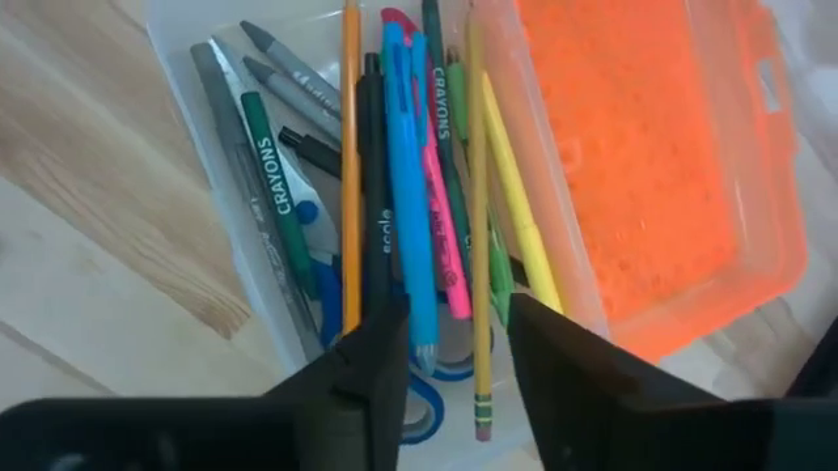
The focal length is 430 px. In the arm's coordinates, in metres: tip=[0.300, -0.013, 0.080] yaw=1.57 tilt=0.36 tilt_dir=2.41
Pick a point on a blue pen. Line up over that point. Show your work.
Blue pen: at (411, 203)
Spot straight below the gripper: (404, 267)
Offset right in the picture: about 0.004 m
Offset up in the picture: about 0.027 m
Picture right, in the arm's axes = (cos(yaw), sin(yaw)) = (cos(1.57), sin(1.57)) = (0.001, 1.000)
Picture up, in the arm's axes = (-sin(yaw), cos(yaw)) = (-1.000, 0.001)
Move = offset right * picture right + offset up * picture up = 0.004 * (0.001, 1.000) + 0.027 * (-1.000, 0.001) = (-0.027, 0.004) m
New position = tip + move = (0.300, -0.013) + (-0.027, 0.004) = (0.273, -0.009) m
Length of the move = sqrt((-0.027)^2 + 0.004^2) = 0.027 m
Lined up already (within 0.02 m)? 0.027 >= 0.02, so no
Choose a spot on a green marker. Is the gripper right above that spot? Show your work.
Green marker: at (280, 198)
Spot straight below the gripper: (404, 267)
Offset right in the picture: about -0.049 m
Offset up in the picture: about 0.029 m
Picture right, in the arm's axes = (cos(yaw), sin(yaw)) = (cos(1.57), sin(1.57)) = (0.001, 1.000)
Picture up, in the arm's axes = (-sin(yaw), cos(yaw)) = (-1.000, 0.001)
Move = offset right * picture right + offset up * picture up = -0.049 * (0.001, 1.000) + 0.029 * (-1.000, 0.001) = (-0.029, -0.049) m
New position = tip + move = (0.300, -0.013) + (-0.029, -0.049) = (0.271, -0.062) m
Length of the move = sqrt((-0.029)^2 + (-0.049)^2) = 0.057 m
Lined up (within 0.02 m)? 0.057 >= 0.02, so no
